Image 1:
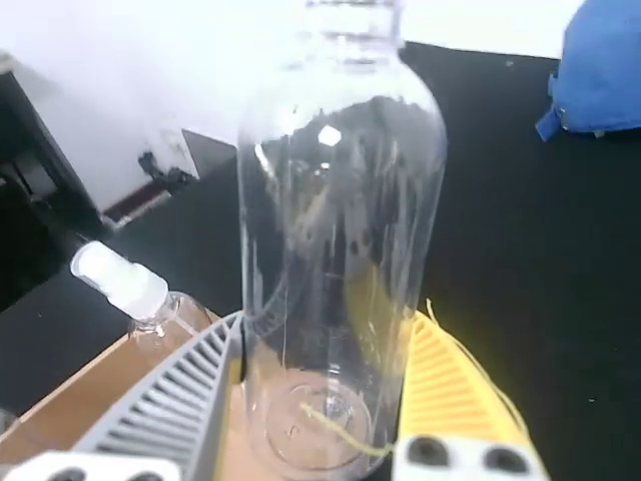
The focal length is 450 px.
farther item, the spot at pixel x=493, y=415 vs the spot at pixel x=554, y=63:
the spot at pixel x=554, y=63
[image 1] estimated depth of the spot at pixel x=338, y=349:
0.11 m
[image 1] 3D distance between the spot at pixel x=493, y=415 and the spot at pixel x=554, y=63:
0.64 m
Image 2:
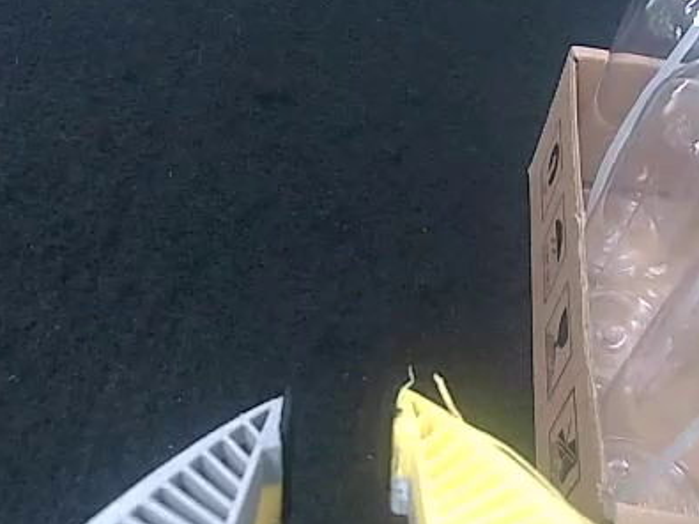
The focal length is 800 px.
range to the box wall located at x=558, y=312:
0.22 m
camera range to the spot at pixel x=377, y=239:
0.27 m
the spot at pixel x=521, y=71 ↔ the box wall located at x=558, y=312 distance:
0.15 m
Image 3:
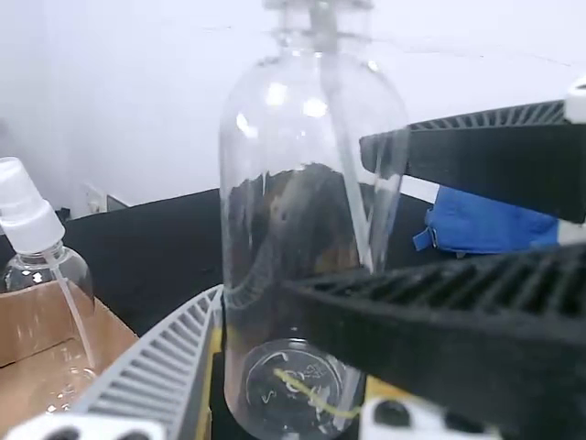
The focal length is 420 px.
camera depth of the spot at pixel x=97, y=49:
1.27 m
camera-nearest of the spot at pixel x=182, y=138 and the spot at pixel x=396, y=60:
the spot at pixel x=396, y=60
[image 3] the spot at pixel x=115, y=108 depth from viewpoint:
1.31 m
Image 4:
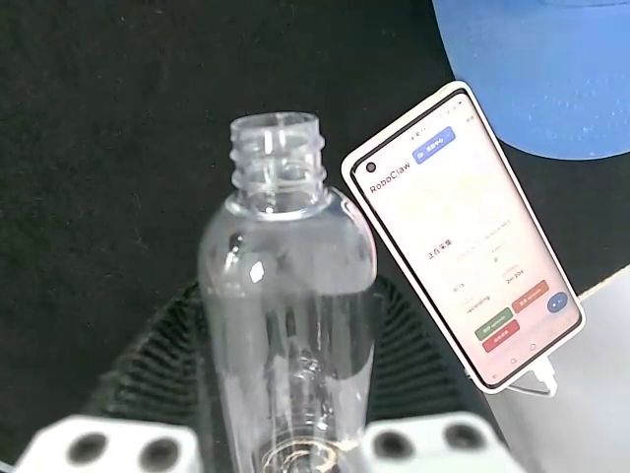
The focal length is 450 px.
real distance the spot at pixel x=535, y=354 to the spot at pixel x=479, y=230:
0.08 m
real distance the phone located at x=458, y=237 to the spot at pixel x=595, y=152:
0.07 m
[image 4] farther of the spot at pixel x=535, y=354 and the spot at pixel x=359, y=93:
the spot at pixel x=535, y=354
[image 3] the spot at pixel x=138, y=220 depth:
0.51 m
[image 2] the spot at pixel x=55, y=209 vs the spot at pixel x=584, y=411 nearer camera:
the spot at pixel x=584, y=411
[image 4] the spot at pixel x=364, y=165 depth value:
0.22 m
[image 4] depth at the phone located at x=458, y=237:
0.23 m
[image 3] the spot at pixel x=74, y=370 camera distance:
0.23 m
